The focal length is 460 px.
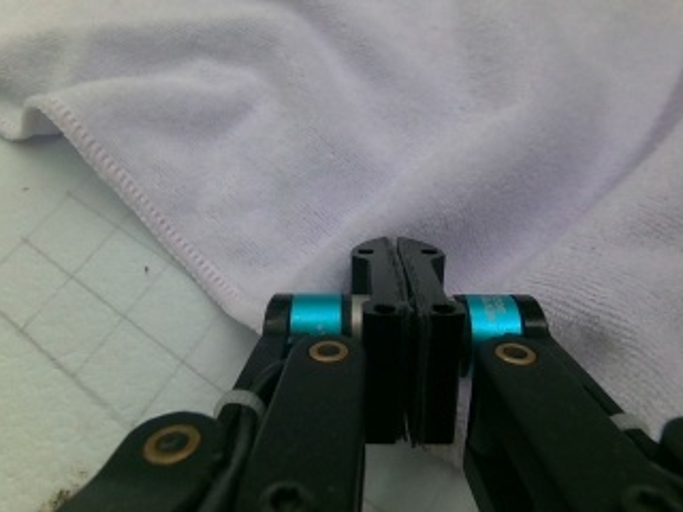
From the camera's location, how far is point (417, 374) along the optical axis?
8.1cm

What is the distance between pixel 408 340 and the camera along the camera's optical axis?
82 mm

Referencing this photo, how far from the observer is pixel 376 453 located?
0.108 m

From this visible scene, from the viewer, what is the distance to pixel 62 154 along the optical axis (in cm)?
16.3

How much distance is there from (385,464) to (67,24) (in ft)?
0.608

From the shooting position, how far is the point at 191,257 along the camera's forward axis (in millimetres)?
127

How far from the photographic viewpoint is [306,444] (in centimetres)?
5.5

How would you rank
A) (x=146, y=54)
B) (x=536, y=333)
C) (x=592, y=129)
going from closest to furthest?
(x=536, y=333)
(x=592, y=129)
(x=146, y=54)

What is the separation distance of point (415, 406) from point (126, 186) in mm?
103

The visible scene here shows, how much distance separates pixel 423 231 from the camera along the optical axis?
0.120 m

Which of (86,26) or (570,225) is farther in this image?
(86,26)

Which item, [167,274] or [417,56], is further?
[417,56]

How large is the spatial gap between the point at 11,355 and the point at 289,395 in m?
0.111

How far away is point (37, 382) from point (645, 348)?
0.151 m

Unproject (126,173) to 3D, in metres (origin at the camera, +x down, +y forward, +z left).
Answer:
(-0.024, 0.136, 0.063)

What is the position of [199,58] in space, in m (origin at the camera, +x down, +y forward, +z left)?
(-0.070, 0.165, 0.051)

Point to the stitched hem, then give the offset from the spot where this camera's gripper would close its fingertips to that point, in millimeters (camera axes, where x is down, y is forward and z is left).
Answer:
(146,220), offset (-18, 20, 67)

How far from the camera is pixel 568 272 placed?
105 mm
